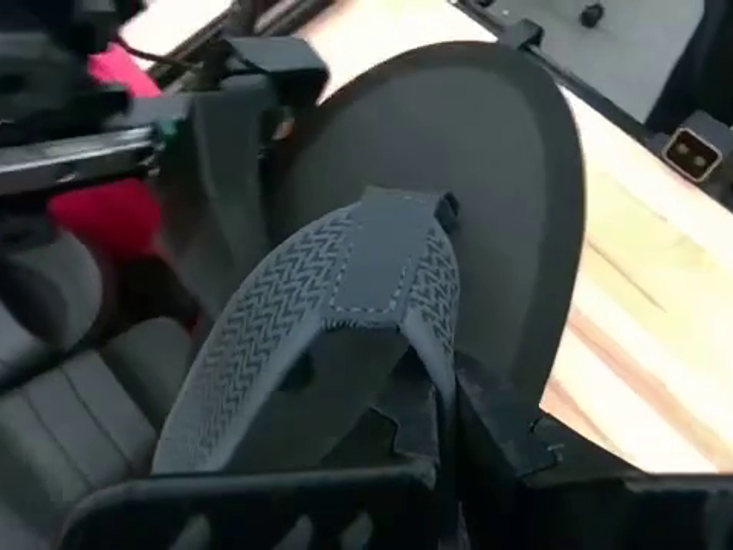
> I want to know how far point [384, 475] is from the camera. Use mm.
about 36 mm
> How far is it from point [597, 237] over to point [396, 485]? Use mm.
about 457 mm
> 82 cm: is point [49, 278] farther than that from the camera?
nope
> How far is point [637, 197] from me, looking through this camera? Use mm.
about 444 mm
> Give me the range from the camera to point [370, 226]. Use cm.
about 11.8 cm
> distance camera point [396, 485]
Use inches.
about 1.4 in
